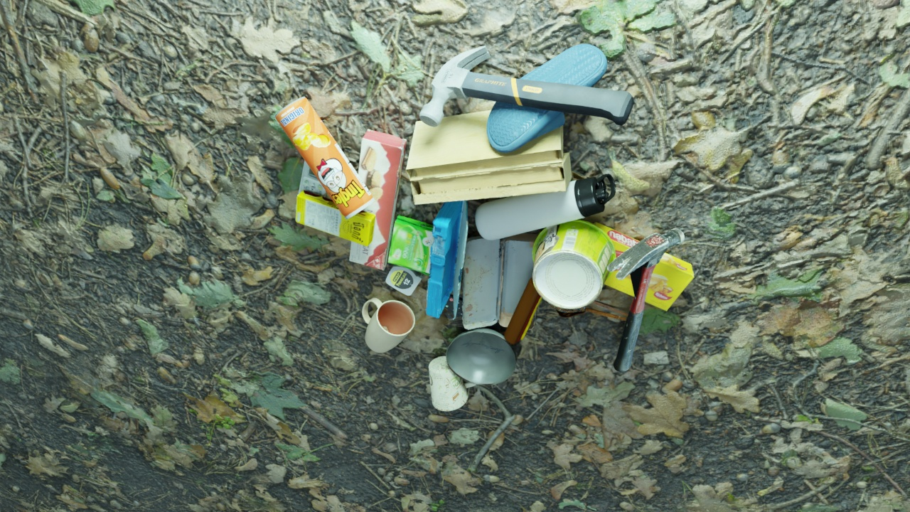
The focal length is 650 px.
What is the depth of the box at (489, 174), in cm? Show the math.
Edges: (405, 170), (567, 153)
Real size across the line of sight ≈ 26.5 cm
Apparent size = √((567 − 405)² + (170 − 153)²) = 163 px
Distance = focal length × real size ÷ apparent size = 650 × 26.5 ÷ 163 = 105.7 cm
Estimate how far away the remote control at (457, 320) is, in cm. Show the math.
Edges: (444, 317), (496, 317)
Real size across the line of sight ≈ 10.6 cm
Apparent size = 496 − 444 = 52 px
Distance = focal length × real size ÷ apparent size = 650 × 10.6 ÷ 52 = 132.5 cm
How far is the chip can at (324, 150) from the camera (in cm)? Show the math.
Edges: (289, 104), (360, 211)
Real size across the line of sight ≈ 22.3 cm
Apparent size = √((360 − 289)² + (211 − 104)²) = 128 px
Distance = focal length × real size ÷ apparent size = 650 × 22.3 ÷ 128 = 113.2 cm
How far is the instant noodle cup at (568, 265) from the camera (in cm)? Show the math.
Edges: (573, 220), (573, 311)
Real size across the line of sight ≈ 15.7 cm
Apparent size = 311 − 220 = 91 px
Distance = focal length × real size ÷ apparent size = 650 × 15.7 ÷ 91 = 112.1 cm
